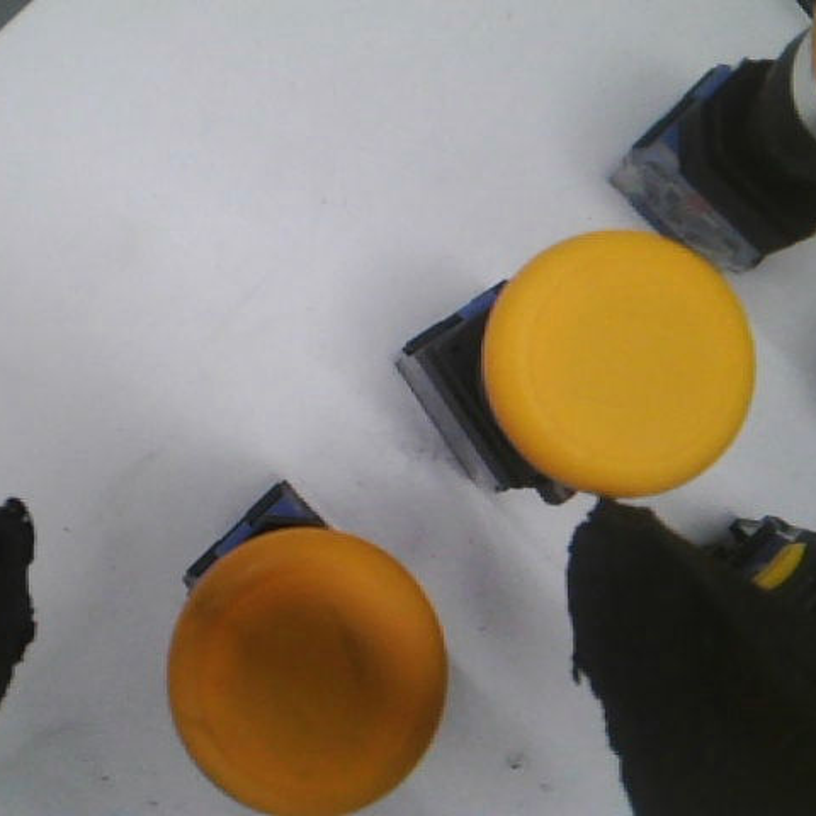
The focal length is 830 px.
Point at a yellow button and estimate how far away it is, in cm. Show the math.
Pixel: (621, 361)
Edge pixels: (483, 363), (753, 363)
Size in pixels = 753 − 483 = 270 px
Actual size ≈ 3.8 cm
Distance from the camera = focal length × actual size ÷ size in pixels = 830 × 3.8 ÷ 270 = 11.7 cm
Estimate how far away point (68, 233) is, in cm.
19.0
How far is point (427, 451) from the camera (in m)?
0.190
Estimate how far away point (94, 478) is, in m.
0.185
